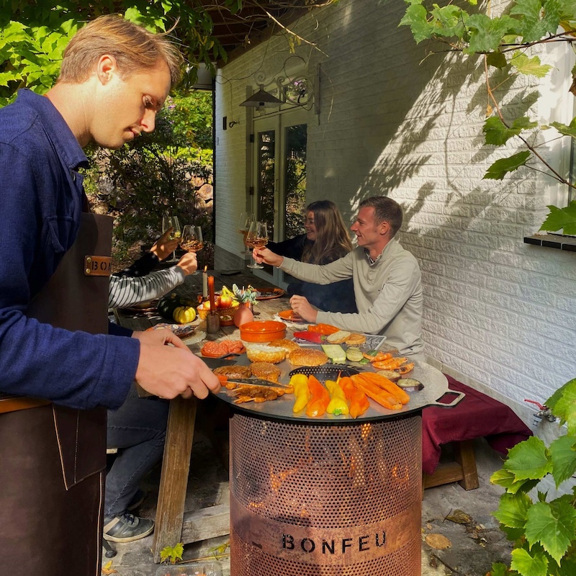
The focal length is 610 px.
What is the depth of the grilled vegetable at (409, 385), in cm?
235.5
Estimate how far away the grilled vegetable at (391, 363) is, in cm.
256.6
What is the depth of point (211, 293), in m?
3.699
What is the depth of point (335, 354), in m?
2.702
